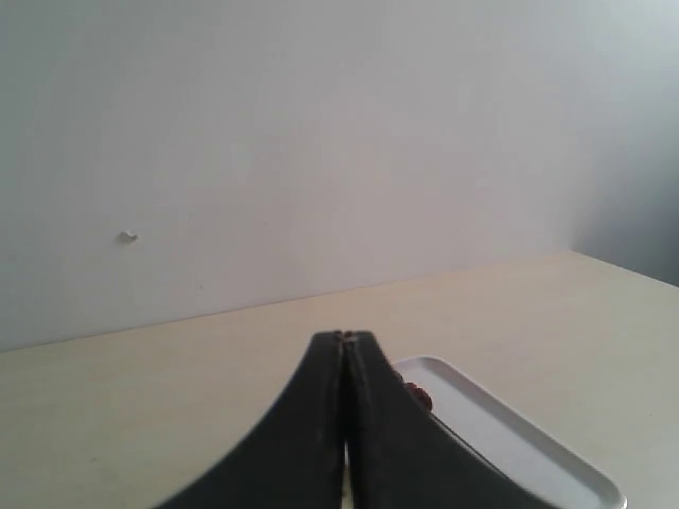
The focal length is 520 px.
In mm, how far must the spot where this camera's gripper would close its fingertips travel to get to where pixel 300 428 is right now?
43

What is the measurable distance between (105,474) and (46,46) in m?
0.415

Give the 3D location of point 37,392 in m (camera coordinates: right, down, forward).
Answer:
(-0.302, 0.163, 0.533)

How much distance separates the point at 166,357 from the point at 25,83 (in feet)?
1.076

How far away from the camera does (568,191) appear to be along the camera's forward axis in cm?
96.7

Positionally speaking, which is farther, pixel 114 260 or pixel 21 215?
pixel 114 260

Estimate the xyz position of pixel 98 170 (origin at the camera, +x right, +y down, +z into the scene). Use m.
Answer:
(-0.271, -0.069, 0.595)

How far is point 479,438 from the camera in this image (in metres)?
0.487

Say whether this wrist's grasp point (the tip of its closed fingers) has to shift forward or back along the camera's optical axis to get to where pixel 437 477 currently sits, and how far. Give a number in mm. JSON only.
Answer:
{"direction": "back", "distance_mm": 55}

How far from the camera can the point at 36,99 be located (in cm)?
54.7

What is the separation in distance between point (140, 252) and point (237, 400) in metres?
0.233

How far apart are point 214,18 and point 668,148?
0.928 metres

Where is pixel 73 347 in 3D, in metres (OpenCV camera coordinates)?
(-0.311, 0.137, 0.623)

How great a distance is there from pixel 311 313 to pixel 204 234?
0.184 m

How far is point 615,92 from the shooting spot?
3.056 ft

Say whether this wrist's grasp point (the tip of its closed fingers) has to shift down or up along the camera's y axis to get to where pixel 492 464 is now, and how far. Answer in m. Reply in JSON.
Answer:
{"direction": "down", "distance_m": 0.170}

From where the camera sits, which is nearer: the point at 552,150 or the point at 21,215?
the point at 21,215

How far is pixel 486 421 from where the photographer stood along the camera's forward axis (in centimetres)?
51.2

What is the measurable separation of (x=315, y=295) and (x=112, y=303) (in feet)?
0.921

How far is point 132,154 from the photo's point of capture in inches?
23.86

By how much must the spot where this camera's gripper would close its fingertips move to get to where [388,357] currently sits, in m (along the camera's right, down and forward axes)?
(0.059, 0.119, 0.502)

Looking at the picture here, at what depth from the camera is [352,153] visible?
73.7 centimetres

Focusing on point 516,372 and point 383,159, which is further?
point 383,159

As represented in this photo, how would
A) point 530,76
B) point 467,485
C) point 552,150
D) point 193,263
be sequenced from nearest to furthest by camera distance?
point 467,485, point 193,263, point 530,76, point 552,150

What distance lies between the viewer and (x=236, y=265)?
712 mm

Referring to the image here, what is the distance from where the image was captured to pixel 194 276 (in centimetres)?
69.0

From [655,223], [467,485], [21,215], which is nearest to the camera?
[467,485]
